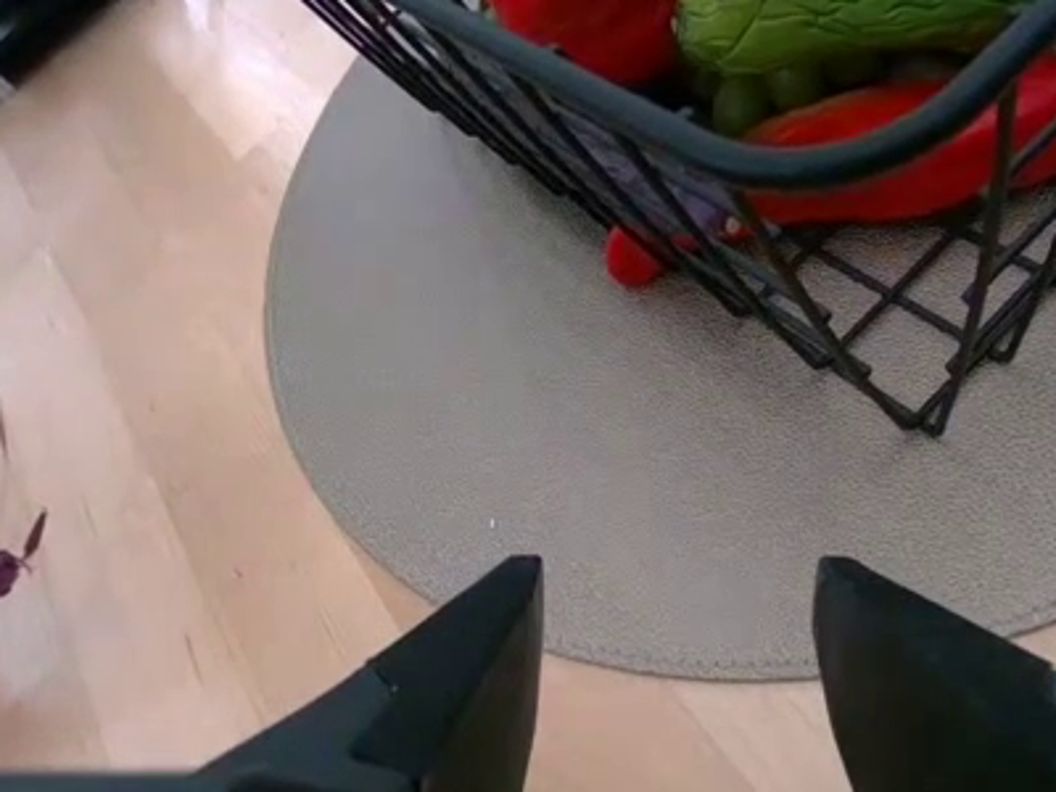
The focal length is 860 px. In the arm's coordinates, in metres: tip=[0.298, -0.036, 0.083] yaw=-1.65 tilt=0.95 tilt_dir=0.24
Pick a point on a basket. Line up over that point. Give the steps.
Basket: pixel (872, 233)
Going straight down, the gripper lands at: (825, 730)
Error right in the picture ≈ 0.029 m
Error up in the picture ≈ 0.134 m
Picture right, in the arm's axes = (cos(yaw), sin(yaw)) = (cos(-1.65), sin(-1.65)) = (-0.079, -0.997)
Picture up, in the arm's axes = (-sin(yaw), cos(yaw)) = (0.997, -0.079)
Move = error right × picture right + error up × picture up = 0.029 × (-0.079, -0.997) + 0.134 × (0.997, -0.079) = (0.131, -0.039) m
Target = tip + move = (0.298, -0.036) + (0.131, -0.039) = (0.429, -0.075) m
Length of the move = √(0.131² + (-0.039)²) = 0.137 m
Already lined up (within 0.02 m)? 0.137 ≥ 0.02, so no
